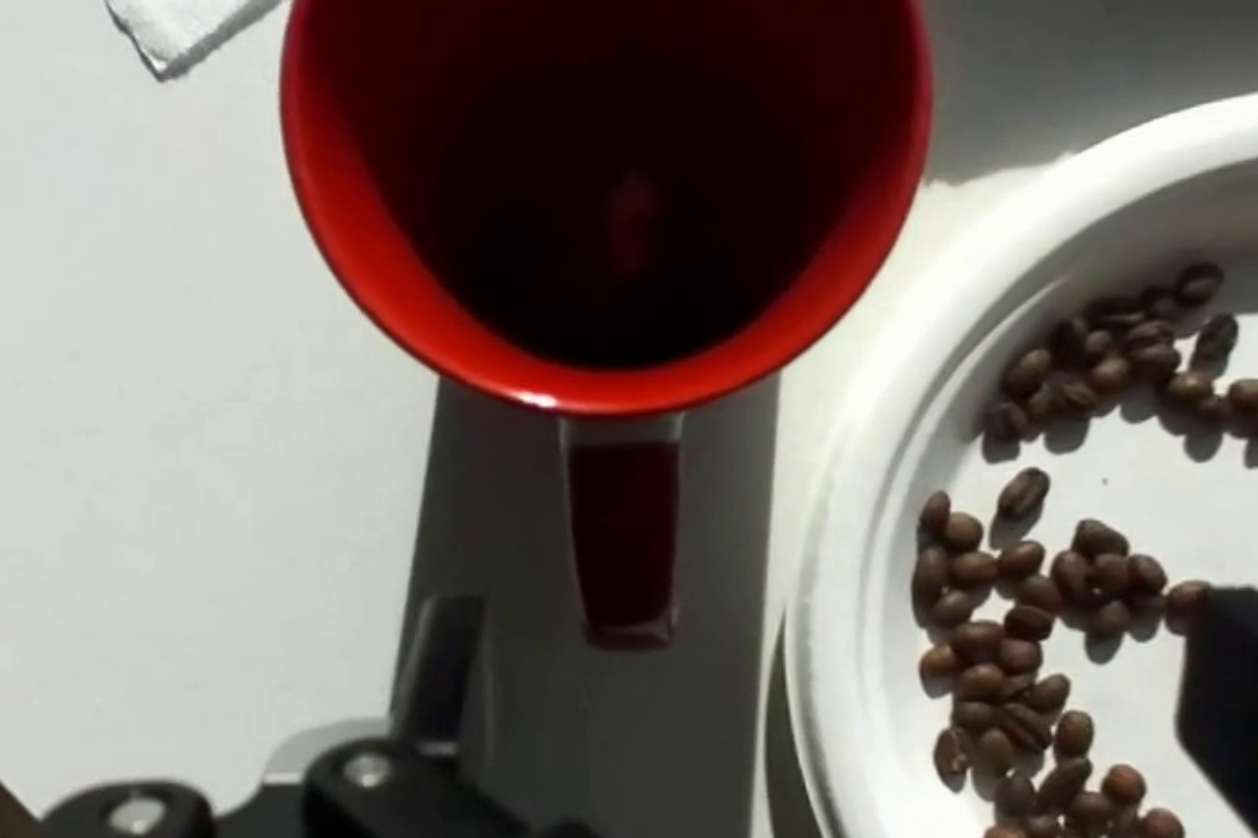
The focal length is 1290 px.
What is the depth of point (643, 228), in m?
0.268
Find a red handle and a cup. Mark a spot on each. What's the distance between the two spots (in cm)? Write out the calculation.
Red handle: at (625, 452), depth: about 18.9 cm
Cup: at (609, 90), depth: about 24.3 cm
Difference in the image plane: about 6.9 cm
Depth difference = 24.3 - 18.9 = 5.4 cm
Straight-line distance = sqrt(difference in the image plane^2 + depth difference^2) = sqrt(6.9^2 + 5.4^2) = 8.8 cm
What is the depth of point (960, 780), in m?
0.286
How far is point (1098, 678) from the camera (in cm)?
28.7
